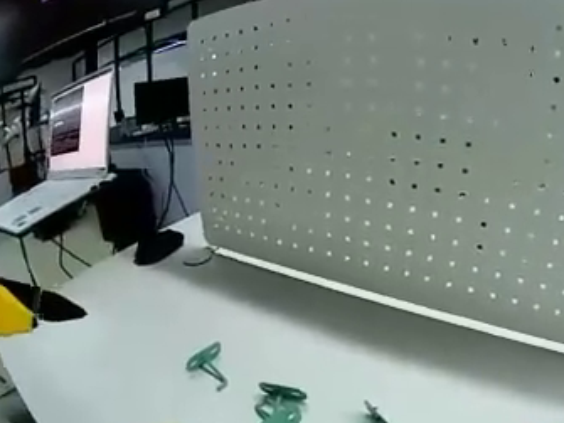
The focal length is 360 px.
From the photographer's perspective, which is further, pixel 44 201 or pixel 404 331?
pixel 44 201

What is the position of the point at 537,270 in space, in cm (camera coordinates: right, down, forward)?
(25.3, 5.1, 28.4)

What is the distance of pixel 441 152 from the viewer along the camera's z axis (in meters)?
0.320

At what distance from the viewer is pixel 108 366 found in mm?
342

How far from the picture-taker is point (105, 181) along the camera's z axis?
70.3 centimetres

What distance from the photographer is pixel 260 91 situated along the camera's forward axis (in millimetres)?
433

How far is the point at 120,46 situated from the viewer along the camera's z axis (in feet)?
16.076

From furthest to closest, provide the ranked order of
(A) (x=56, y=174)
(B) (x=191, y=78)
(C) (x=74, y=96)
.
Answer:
(A) (x=56, y=174) → (C) (x=74, y=96) → (B) (x=191, y=78)

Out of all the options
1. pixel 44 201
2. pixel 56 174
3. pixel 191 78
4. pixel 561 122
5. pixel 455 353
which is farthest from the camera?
pixel 56 174

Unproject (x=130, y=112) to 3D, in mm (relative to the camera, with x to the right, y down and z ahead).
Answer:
(-2373, -1585, 5037)

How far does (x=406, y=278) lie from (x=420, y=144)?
156 mm

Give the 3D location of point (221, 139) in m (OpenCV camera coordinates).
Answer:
(-0.088, -0.104, 0.500)

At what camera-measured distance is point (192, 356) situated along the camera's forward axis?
328 mm

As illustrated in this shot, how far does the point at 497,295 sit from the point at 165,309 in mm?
405

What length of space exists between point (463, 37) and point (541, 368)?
34.1cm

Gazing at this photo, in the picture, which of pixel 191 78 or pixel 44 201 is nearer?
pixel 191 78

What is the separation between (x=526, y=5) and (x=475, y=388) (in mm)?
363

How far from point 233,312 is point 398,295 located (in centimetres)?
20.3

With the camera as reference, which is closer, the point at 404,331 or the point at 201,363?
the point at 201,363

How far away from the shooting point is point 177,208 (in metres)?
2.497

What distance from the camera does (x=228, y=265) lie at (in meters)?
0.542

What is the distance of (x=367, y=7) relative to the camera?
319mm

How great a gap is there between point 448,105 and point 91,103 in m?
0.748
